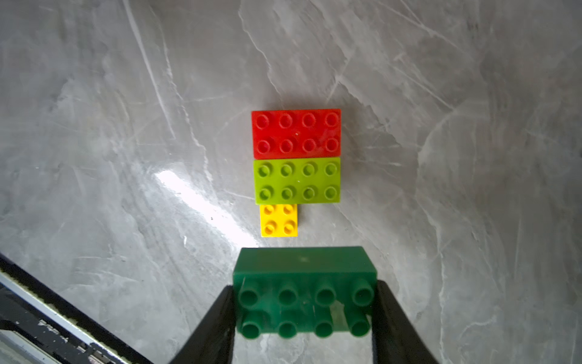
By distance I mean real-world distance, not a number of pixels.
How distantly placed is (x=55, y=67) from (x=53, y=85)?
0.015 m

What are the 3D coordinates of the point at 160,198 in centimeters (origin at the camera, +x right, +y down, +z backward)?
(-12.3, 1.5, -19.4)

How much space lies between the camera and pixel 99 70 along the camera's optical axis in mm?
178

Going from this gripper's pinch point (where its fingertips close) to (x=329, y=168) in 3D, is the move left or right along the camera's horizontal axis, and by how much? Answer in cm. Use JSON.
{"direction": "right", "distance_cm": 2.9}

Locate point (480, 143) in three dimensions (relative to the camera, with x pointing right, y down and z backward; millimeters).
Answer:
(171, -32, -183)

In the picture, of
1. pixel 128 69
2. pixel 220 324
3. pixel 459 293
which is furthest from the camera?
pixel 459 293

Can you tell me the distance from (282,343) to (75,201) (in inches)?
9.61

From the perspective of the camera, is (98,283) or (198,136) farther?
(98,283)

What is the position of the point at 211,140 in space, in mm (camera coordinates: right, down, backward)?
(-70, -35, -185)

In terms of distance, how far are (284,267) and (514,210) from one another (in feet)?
0.774

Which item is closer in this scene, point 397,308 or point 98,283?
point 397,308

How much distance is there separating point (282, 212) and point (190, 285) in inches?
4.88

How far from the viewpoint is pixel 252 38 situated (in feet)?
0.567

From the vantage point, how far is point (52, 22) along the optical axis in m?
0.173

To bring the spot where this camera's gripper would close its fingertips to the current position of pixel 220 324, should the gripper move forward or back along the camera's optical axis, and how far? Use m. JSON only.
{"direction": "back", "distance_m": 0.021}

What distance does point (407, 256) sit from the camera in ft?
0.653

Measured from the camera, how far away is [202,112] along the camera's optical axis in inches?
7.17

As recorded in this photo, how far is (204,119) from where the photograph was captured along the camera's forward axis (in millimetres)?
183

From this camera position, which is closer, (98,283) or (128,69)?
(128,69)

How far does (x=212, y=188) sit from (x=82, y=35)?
16.2cm

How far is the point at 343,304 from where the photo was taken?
90 mm

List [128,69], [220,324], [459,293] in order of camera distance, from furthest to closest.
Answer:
1. [459,293]
2. [128,69]
3. [220,324]

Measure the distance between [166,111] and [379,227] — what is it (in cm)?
22.0

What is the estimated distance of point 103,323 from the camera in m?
0.213

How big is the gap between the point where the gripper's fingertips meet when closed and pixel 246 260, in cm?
2.6

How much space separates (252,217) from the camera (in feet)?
0.641

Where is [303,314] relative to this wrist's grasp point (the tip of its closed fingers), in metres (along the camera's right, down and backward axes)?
(0.006, 0.004, 0.005)
